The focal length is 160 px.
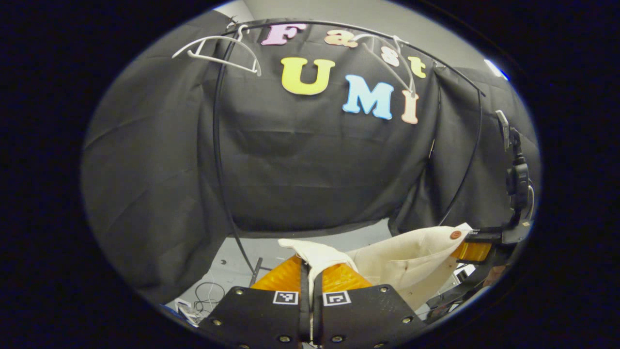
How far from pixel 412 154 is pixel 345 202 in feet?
2.36

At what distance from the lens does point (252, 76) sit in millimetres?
687

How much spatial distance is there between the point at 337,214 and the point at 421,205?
29.95 inches

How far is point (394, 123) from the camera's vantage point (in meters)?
0.92

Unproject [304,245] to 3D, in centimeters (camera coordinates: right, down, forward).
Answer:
(-0.6, 7.9, 14.2)

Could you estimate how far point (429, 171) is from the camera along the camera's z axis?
105.0 centimetres

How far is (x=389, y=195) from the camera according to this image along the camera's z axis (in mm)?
1204

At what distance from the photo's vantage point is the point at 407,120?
3.039 ft

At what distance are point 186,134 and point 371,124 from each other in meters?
1.13

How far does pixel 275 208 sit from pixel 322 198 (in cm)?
33.6

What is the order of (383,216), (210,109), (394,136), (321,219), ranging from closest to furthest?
(210,109)
(394,136)
(321,219)
(383,216)

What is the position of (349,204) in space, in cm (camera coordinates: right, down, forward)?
(30.5, 24.0, 114.5)

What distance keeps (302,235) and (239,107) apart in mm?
1110

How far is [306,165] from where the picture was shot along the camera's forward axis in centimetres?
94.2

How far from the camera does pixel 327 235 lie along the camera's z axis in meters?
1.17

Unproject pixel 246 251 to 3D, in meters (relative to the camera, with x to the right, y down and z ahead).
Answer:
(-0.467, 0.626, 0.944)

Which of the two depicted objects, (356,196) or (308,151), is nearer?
(308,151)

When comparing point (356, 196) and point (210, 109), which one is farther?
point (356, 196)

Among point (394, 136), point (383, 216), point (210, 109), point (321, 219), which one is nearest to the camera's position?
point (210, 109)

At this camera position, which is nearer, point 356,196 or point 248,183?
point 248,183

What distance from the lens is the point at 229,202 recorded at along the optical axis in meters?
0.95

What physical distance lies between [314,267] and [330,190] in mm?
949

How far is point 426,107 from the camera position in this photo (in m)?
0.91
